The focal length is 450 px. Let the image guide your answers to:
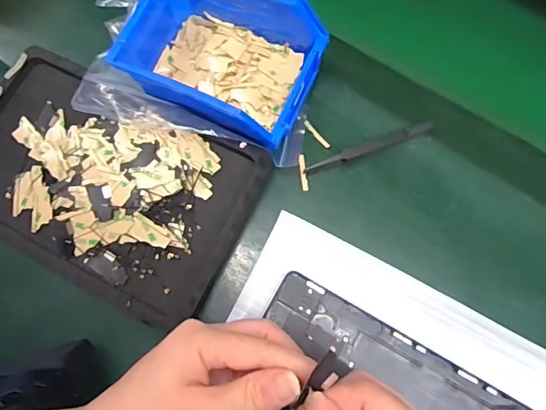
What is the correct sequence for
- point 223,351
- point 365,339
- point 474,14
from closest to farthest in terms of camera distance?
point 223,351 → point 365,339 → point 474,14

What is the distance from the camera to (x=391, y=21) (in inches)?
16.69

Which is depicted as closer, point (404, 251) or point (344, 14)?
point (404, 251)

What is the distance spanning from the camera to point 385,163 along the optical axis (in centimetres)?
37.5

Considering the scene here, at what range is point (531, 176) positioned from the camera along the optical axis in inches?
14.73

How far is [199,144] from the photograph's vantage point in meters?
0.369

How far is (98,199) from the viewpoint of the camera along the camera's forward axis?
0.356 meters

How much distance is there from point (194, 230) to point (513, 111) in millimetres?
289

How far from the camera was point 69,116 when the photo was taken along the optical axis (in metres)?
0.392

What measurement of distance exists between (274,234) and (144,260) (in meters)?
0.104

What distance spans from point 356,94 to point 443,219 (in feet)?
0.434

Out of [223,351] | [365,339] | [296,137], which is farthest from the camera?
[296,137]

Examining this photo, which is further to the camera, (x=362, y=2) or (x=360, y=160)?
(x=362, y=2)

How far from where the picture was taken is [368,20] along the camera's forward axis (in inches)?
16.65

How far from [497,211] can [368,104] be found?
0.136 meters

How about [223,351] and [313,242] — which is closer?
[223,351]

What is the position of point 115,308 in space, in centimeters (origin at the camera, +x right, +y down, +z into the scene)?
(-12.1, 7.9, 34.4)

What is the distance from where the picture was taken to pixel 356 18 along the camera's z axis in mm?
423

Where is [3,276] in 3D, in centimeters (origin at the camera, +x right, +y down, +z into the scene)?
(-22.6, 5.9, 37.1)

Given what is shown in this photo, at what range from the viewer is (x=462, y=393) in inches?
13.01

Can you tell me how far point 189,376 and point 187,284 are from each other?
0.363ft

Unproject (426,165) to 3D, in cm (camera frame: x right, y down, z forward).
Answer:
(12.6, -3.4, 37.3)

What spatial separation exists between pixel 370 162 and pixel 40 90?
0.305 metres
